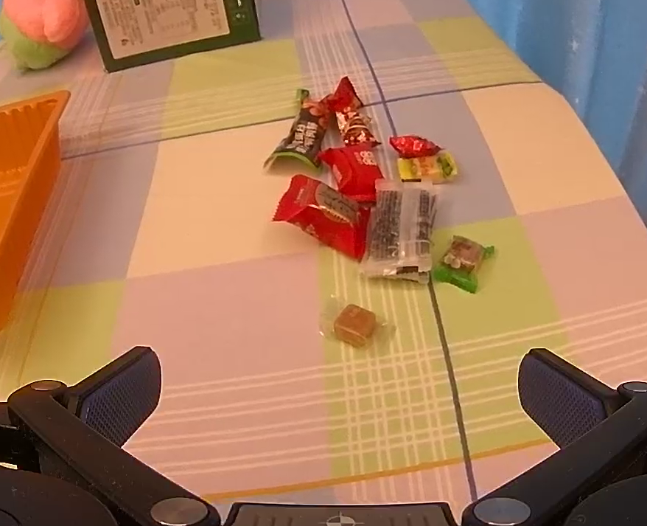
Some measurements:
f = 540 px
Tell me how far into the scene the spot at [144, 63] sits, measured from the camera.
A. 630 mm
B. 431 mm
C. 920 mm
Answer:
A.
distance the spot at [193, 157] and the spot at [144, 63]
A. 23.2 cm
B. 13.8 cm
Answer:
A.
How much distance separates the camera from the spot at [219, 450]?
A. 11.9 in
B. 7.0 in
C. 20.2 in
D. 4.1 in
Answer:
A.
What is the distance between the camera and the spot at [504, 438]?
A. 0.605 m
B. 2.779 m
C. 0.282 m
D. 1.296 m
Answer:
C.
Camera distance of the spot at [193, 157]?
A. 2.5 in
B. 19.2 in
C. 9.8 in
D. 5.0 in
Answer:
B.
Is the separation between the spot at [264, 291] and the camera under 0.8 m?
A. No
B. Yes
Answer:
B.
